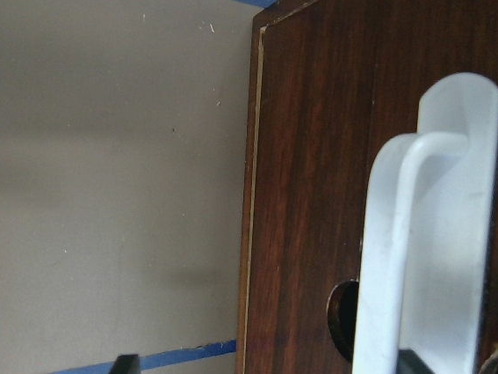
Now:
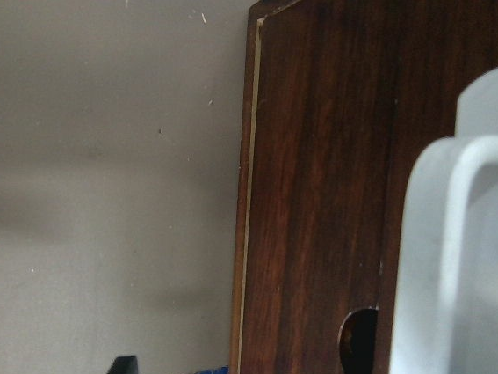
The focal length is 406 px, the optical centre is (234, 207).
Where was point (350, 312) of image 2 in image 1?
[336, 285]
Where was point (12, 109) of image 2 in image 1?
[48, 112]
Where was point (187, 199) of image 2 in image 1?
[198, 189]
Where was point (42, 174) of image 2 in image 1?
[73, 168]
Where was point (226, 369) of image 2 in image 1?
[234, 342]
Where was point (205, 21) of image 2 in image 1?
[213, 31]
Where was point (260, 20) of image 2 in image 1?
[262, 29]
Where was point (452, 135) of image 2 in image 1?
[414, 131]
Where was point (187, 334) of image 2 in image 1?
[199, 310]
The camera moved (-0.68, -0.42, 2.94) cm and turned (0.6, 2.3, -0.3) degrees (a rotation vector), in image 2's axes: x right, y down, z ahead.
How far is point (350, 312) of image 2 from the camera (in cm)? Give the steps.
Match in image 1: (336, 285)
Lens distortion: small
With the camera's turn undone = (336, 285) rotated by (-0.6, -2.3, 0.3) degrees = (319, 289)
Shift in x = 319 − 350 = -31 px
Pixels from centre = 319 − 234 = 85 px
Depth = (focal length × move right − pixels from centre × move ahead) / shift = (406 × (-0.68) − 85 × 2.94) / (-31) = (-276.08 − 249.9) / (-31) = -525.98 / (-31) = 17.0 cm
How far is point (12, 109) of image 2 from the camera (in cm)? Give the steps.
Match in image 1: (48, 112)
Lens distortion: small
With the camera's turn undone = (48, 112) rotated by (-0.6, -2.3, 0.3) degrees = (29, 114)
Shift in x = 29 − 12 = 17 px
Pixels from centre = 29 − 234 = -205 px
Depth = (focal length × move right − pixels from centre × move ahead) / shift = (406 × (-0.68) − (-205) × 2.94) / 17 = (-276.08 − (-602.7)) / 17 = 326.62 / 17 = 19.2 cm
